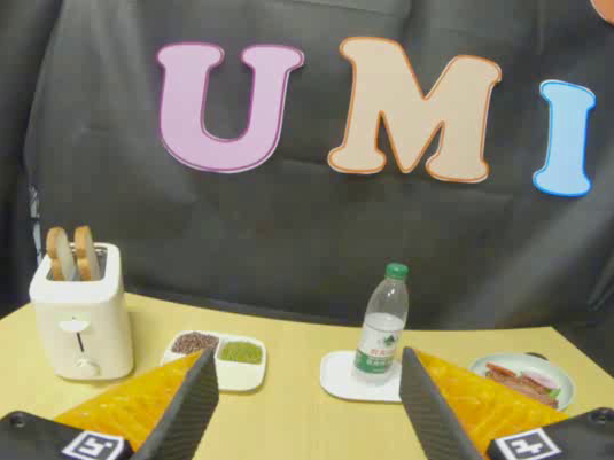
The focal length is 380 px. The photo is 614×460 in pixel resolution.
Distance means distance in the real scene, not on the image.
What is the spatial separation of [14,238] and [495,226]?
44.06 inches

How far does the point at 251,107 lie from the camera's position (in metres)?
0.680

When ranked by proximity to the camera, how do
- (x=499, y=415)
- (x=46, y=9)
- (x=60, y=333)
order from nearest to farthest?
(x=499, y=415)
(x=60, y=333)
(x=46, y=9)

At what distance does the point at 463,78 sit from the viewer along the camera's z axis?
64.1cm

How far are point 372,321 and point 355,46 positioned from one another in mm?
565

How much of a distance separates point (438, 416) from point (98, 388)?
19.91 inches

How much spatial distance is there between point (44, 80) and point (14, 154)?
209 millimetres

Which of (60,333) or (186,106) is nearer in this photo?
(60,333)

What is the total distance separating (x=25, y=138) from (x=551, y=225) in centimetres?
124.9

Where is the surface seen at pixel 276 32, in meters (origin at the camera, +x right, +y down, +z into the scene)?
(-0.063, -0.435, 0.632)

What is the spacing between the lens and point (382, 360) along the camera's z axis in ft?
1.686

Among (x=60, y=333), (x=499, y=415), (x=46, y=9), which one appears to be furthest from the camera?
(x=46, y=9)

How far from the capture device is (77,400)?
38.5 centimetres

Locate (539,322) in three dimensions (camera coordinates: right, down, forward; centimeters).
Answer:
(55.7, 26.7, 75.9)

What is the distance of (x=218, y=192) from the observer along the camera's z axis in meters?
0.737

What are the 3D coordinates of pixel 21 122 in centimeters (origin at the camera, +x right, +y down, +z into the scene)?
(-66.6, -27.1, 65.0)

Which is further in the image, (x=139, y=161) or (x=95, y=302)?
(x=139, y=161)

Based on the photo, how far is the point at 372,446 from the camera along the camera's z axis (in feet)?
1.281

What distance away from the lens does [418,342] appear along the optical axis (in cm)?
65.6

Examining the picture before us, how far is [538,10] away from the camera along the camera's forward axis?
0.578 metres

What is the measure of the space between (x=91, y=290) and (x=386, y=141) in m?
0.578

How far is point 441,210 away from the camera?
2.375 ft

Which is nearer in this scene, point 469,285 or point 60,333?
point 60,333
